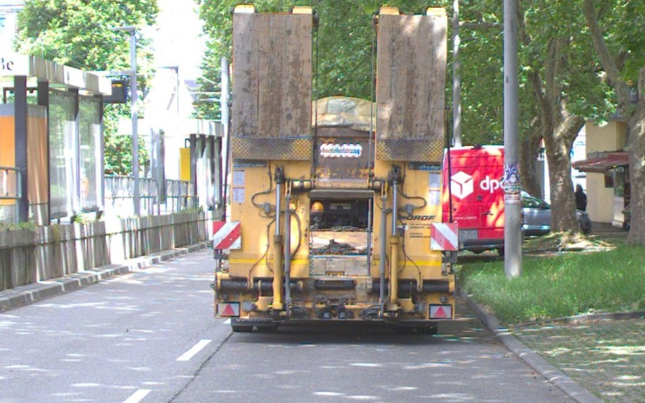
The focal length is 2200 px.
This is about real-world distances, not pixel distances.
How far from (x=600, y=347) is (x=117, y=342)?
16.4 feet

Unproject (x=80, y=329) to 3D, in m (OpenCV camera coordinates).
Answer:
(-2.74, 1.44, 24.93)

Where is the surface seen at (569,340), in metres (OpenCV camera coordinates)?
(2.60, 1.45, 23.11)

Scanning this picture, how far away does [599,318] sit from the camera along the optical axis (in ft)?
84.3

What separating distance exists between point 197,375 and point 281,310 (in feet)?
12.7

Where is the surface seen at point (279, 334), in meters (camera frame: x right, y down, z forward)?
(-0.48, 1.47, 24.47)

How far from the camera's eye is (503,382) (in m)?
18.4

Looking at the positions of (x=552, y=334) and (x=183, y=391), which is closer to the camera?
(x=183, y=391)

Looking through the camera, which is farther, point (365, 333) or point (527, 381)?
point (365, 333)

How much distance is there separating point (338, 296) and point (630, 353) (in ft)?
11.3

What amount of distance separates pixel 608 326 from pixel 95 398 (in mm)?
9595

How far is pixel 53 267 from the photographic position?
3404 centimetres

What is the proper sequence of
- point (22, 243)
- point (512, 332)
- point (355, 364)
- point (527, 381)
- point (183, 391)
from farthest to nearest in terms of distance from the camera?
point (22, 243), point (512, 332), point (355, 364), point (527, 381), point (183, 391)

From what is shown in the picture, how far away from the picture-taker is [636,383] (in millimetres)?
18009

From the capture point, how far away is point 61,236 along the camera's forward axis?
34.6 metres

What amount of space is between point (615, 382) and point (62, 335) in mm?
7588

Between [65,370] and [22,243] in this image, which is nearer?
[65,370]

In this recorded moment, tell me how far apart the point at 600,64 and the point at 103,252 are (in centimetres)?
1952

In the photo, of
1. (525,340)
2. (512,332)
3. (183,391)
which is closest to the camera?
(183,391)

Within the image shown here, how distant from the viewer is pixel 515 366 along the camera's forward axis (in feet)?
66.3

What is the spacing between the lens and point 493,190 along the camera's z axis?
159 feet

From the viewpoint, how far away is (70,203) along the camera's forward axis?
36577 millimetres

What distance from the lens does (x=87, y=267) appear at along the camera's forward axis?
123ft
